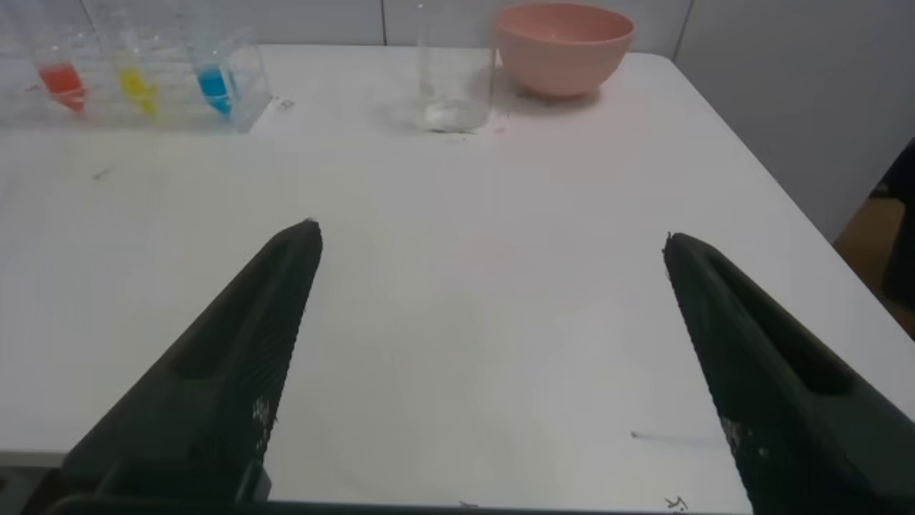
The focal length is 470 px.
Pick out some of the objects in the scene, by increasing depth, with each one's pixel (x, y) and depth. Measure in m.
1. clear glass beaker: [455, 47]; 0.406 m
2. test tube: [216, 82]; 0.429 m
3. clear test tube rack: [165, 59]; 0.443 m
4. pink bowl: [552, 49]; 0.443 m

